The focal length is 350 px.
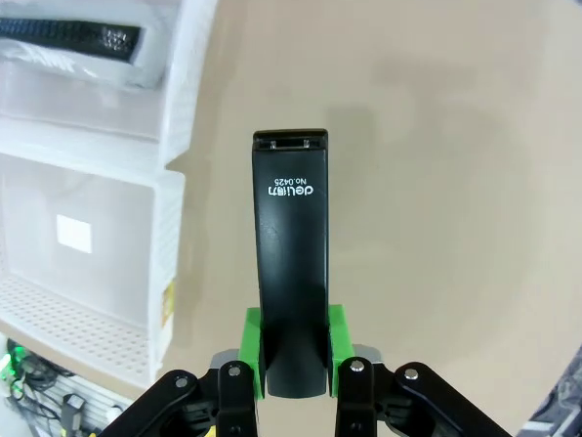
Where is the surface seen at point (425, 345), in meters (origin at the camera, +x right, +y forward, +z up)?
(0.141, 0.338, -0.132)

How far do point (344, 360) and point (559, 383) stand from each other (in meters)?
2.019

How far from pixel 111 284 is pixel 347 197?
0.884 feet

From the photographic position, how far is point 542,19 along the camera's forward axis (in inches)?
8.87

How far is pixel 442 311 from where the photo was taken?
32.4 centimetres

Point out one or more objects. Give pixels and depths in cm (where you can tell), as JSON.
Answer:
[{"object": "stapler", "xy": [291, 241], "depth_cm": 11.9}, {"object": "baskets", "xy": [169, 233]}]

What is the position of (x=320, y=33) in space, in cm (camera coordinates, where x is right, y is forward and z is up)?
(2.4, 26.0, 14.9)

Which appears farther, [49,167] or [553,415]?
[553,415]

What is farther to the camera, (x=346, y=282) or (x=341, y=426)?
(x=346, y=282)

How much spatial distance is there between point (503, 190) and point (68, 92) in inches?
16.84

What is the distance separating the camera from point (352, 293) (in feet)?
1.076

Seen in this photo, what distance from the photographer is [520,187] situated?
0.277 m

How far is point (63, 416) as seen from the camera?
1.997 ft

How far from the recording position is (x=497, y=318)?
320mm

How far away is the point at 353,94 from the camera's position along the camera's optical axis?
273mm

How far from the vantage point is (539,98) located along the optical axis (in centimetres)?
25.0

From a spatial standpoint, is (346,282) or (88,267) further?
(88,267)

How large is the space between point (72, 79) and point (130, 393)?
0.399 m
